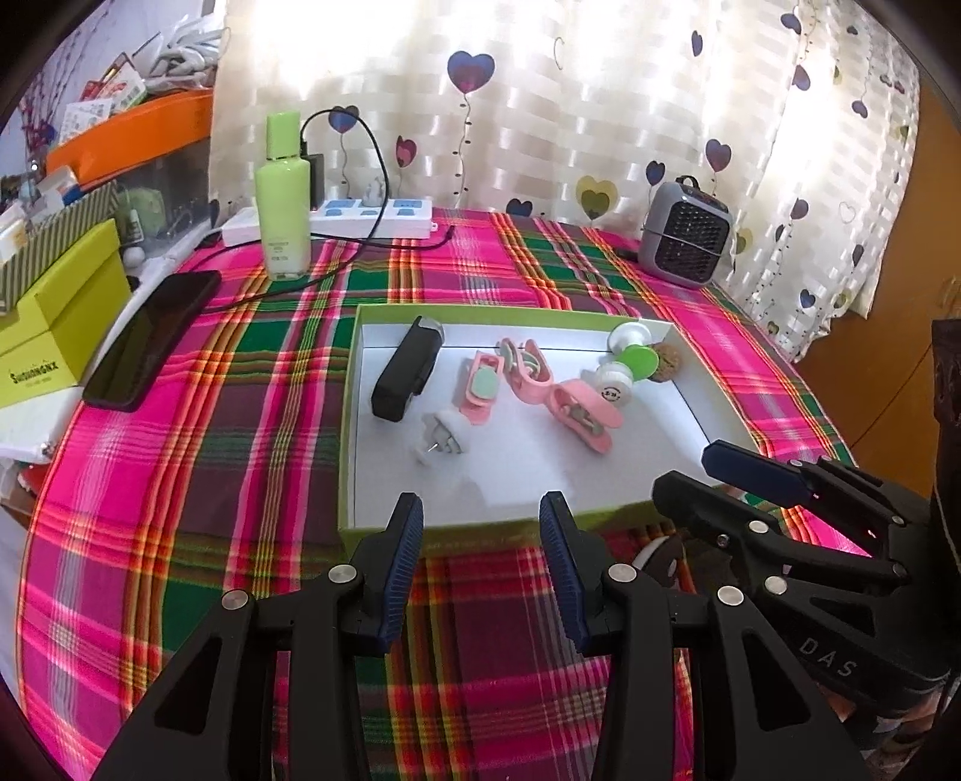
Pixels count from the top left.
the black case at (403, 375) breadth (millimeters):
24
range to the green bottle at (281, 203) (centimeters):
24
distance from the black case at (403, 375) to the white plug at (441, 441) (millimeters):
41
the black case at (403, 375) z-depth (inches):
7
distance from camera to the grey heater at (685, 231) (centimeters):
37
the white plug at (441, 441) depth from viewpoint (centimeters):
18
